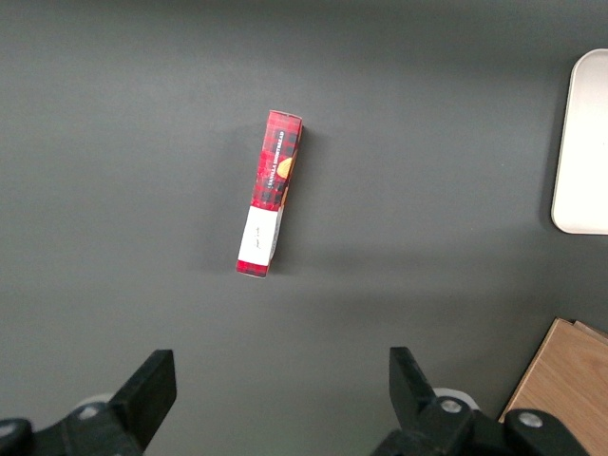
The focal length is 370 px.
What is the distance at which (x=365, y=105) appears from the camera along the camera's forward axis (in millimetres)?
521

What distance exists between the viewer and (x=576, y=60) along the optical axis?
1.696ft

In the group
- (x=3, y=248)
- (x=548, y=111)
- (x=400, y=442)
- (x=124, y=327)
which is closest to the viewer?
(x=400, y=442)

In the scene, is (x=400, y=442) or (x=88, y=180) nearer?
(x=400, y=442)

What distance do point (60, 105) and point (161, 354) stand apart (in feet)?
1.74

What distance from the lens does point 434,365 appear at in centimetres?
61.3

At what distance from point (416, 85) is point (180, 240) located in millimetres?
409

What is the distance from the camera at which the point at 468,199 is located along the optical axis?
54.9 cm

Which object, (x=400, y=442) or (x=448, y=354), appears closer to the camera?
(x=400, y=442)

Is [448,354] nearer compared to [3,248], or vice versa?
[3,248]

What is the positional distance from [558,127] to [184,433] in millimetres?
759

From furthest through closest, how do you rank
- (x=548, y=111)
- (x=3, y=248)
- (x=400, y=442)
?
(x=548, y=111) > (x=3, y=248) > (x=400, y=442)

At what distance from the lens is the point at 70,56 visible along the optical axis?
50.3 cm

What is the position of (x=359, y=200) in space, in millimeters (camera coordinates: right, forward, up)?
(78, 547, 48)

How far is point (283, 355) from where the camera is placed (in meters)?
0.59

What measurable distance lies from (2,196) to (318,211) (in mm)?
403

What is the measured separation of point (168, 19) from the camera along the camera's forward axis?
1.628 ft

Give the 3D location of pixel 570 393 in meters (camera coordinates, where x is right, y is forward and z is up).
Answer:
(0.376, 0.522, -0.229)

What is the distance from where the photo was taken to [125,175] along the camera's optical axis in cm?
53.2

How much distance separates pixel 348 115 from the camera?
0.52m

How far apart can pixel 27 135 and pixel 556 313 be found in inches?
33.13

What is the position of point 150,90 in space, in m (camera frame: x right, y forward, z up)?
(-0.218, 0.512, 0.199)

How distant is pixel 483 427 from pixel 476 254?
51.3 cm
